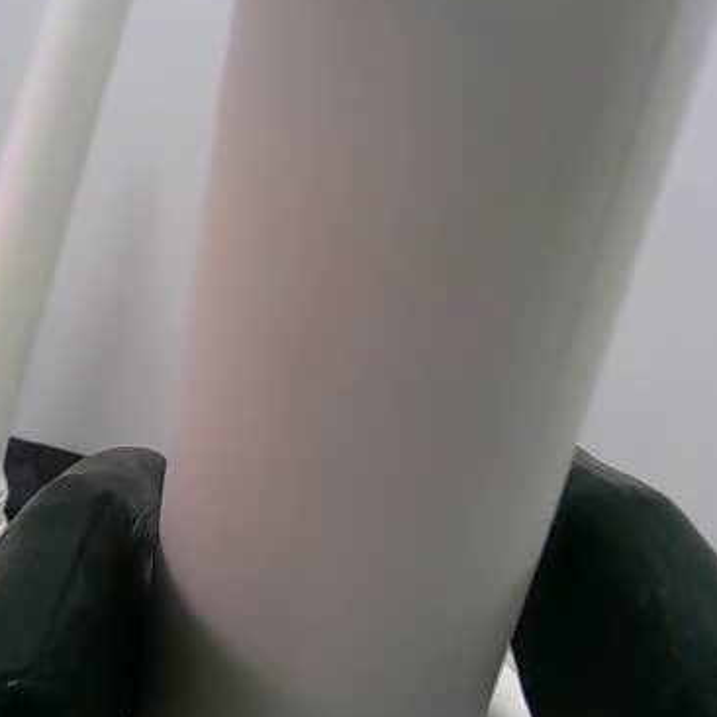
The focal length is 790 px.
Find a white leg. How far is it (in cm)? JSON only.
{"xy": [396, 288], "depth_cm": 5.7}
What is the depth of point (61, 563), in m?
0.07
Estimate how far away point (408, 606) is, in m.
0.06
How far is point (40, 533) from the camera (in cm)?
6.9
